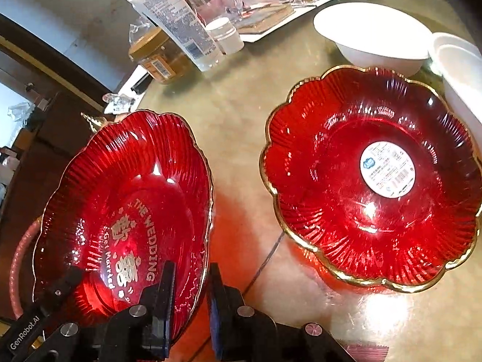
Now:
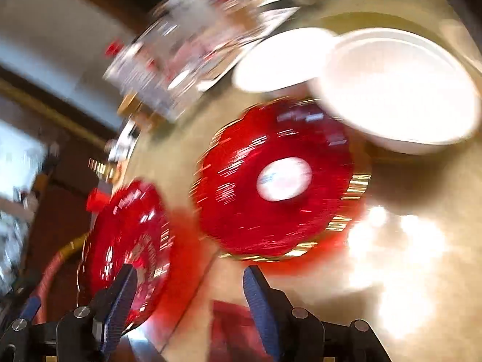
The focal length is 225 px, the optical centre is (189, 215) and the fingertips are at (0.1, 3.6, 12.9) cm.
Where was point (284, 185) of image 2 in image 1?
[392, 178]
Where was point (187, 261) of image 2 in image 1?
[223, 259]
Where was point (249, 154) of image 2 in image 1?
[339, 123]
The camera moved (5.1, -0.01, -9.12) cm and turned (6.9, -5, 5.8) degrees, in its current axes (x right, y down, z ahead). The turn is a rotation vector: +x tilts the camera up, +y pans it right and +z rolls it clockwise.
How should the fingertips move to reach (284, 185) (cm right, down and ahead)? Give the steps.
In image 1: (392, 178)
Lens distortion: too large to triangulate
Depth by eye: about 17.8 cm
Right of the camera: about 8.1 cm
Down from the camera: about -2.6 cm
From the fingertips = (right, down, depth) - fingertips = (8.1, -2.6, 17.8) - (0.1, 3.6, 12.9) = (8.0, -6.2, 4.9) cm
Between the fingers? no
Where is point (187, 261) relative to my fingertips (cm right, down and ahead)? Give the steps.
In image 1: (223, 259)
Lens distortion: small
Corrected for the turn = (223, 259) rotated by (-6.9, 5, -5.8) degrees = (251, 284)
Shift in x = 251 - 187 = 64 px
Pixels from centre = 251 - 189 = 62 px
Depth = (focal length * move right - pixels from centre * move ahead) / shift = (225 * 5.1 - 62 * (-9.12)) / 64 = (1147.5 - (-565.44)) / 64 = 1712.94 / 64 = 26.8 cm
Right of the camera = (x - centre x) * depth / focal length = (187 - 189) * 26.8 / 225 = -0.2 cm
Down from the camera = (y - centre y) * depth / focal length = (261 - 215) * 26.8 / 225 = 5.5 cm
From the fingertips = (right, down, depth) - fingertips = (-0.2, 5.5, 26.8) - (0.1, 3.6, 12.9) = (-0.3, 1.9, 13.9) cm
Between the fingers? no
